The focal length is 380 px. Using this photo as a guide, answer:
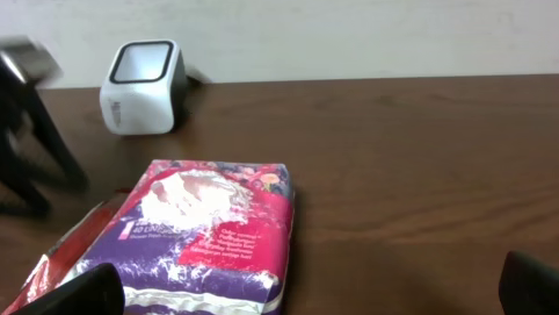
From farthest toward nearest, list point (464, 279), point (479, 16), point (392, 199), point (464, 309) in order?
point (479, 16) → point (392, 199) → point (464, 279) → point (464, 309)

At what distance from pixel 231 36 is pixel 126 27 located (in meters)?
0.157

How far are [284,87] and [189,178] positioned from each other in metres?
0.328

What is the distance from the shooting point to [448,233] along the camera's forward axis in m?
0.313

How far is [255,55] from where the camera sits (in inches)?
22.89

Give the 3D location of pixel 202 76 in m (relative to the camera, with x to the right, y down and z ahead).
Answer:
(-0.122, -0.129, 0.608)

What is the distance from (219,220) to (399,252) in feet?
0.487

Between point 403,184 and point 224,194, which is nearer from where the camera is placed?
point 224,194

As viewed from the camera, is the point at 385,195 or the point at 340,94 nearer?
the point at 385,195

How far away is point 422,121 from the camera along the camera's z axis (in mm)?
470

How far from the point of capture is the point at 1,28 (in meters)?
0.591

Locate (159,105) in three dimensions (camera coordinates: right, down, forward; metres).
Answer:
(-0.143, -0.063, 0.462)

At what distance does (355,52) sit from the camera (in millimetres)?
566

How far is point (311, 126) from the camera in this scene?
47.9 centimetres

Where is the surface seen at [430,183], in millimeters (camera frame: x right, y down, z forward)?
(152, 26, 368)

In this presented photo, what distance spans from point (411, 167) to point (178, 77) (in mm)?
321

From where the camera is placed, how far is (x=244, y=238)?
244mm

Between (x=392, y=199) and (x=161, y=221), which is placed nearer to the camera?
(x=161, y=221)

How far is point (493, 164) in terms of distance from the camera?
386 millimetres

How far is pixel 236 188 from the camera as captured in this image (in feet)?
0.926

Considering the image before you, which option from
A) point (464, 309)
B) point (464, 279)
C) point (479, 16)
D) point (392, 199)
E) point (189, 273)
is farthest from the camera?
point (479, 16)

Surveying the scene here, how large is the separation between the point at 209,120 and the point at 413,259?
325mm

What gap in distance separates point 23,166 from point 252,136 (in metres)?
0.257
